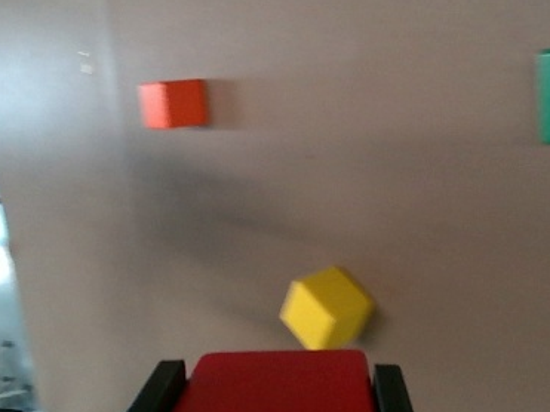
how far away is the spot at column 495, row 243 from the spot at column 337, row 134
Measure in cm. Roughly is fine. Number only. 16
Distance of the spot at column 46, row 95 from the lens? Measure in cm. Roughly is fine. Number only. 104
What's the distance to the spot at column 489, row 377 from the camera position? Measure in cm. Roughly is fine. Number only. 41
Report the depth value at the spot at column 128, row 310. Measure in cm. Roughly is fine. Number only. 94
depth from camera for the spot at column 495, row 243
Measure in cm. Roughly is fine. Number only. 39
